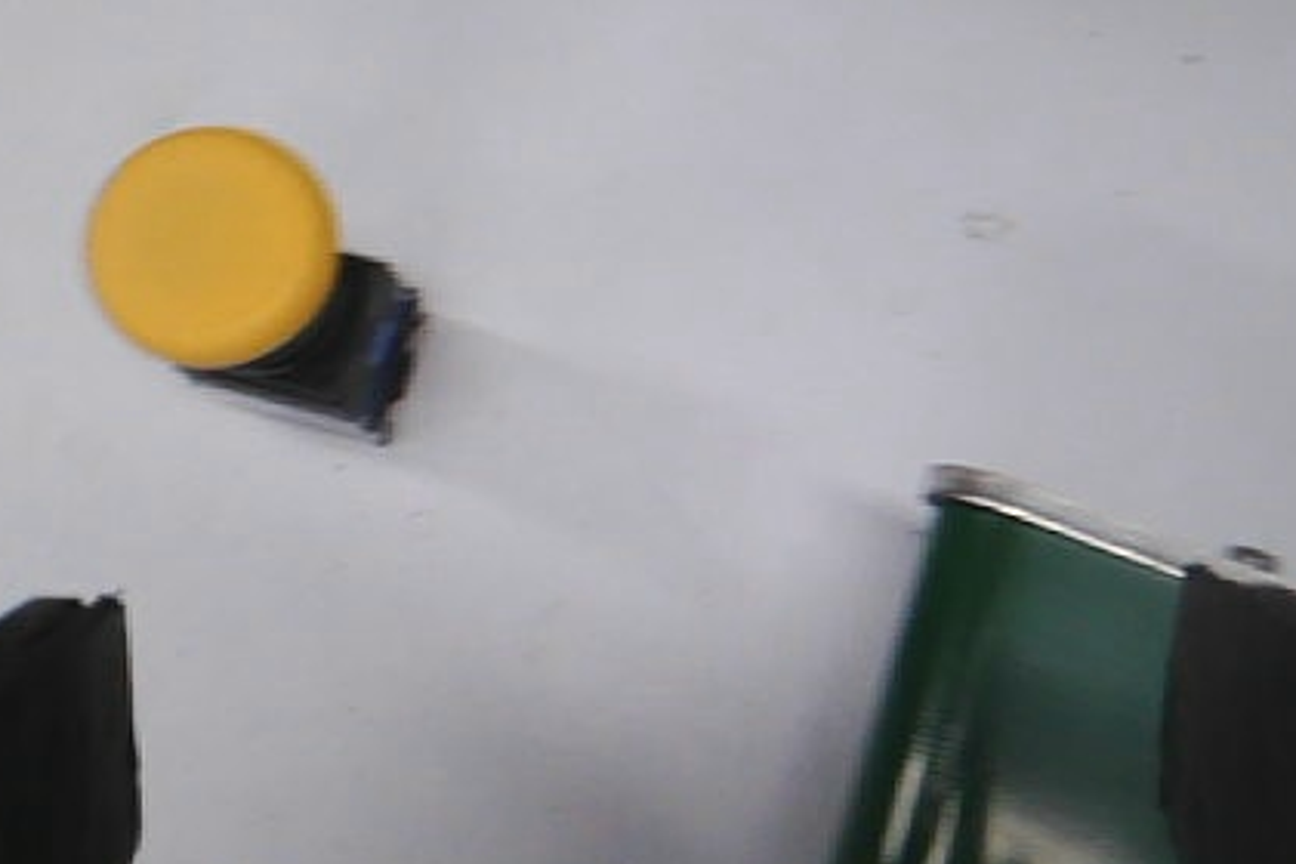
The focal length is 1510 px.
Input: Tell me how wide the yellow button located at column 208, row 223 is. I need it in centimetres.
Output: About 3.6 cm.
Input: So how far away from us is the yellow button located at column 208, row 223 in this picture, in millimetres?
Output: About 227 mm.
